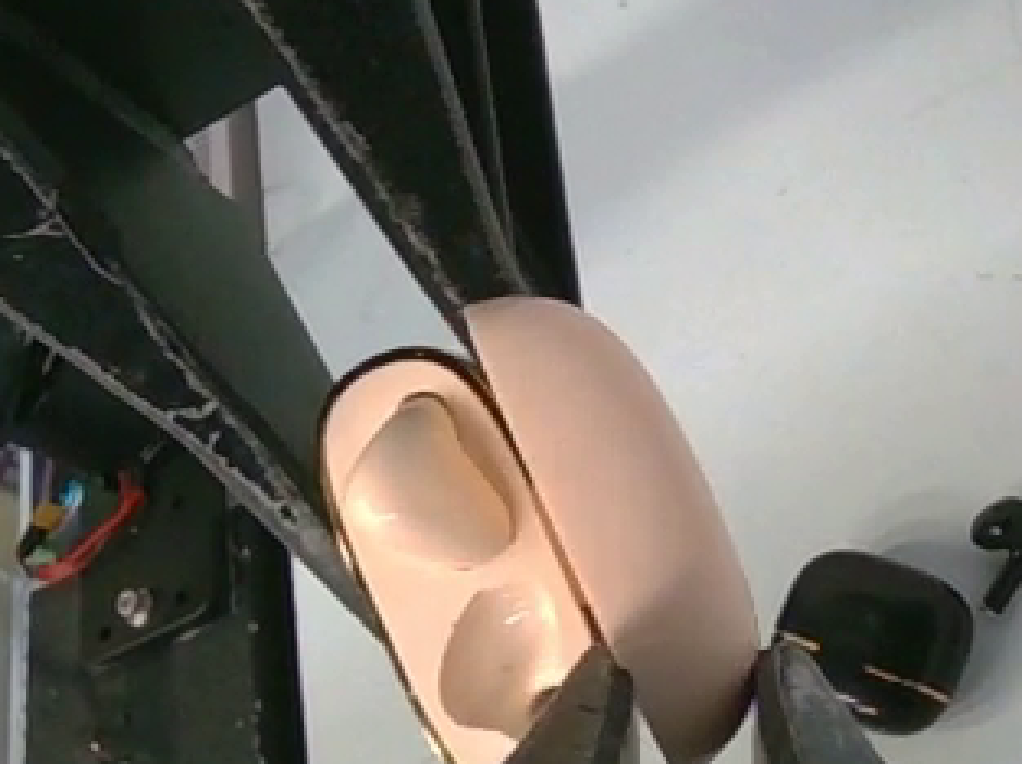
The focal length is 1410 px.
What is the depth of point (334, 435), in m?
0.154
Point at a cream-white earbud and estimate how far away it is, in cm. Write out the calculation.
Pixel: (429, 507)
Edge pixels: (376, 435), (461, 566)
Span in the image = sqrt((461 - 376)^2 + (566 - 435)^2) = 156 px
True span: about 1.7 cm
Depth = focal length * true span / span in the image = 1410 * 1.7 / 156 = 15.4 cm
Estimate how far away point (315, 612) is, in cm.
50.2
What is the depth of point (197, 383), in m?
0.149
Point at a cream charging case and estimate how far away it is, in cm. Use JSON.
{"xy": [602, 514], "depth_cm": 13.3}
